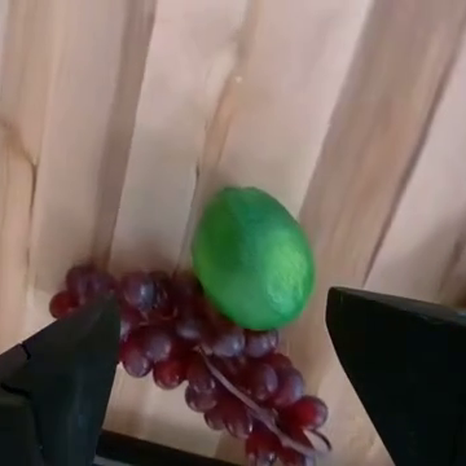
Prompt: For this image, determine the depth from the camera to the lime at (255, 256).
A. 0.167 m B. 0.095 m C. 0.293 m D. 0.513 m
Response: A. 0.167 m

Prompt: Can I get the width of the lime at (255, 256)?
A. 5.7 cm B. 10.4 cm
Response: A. 5.7 cm

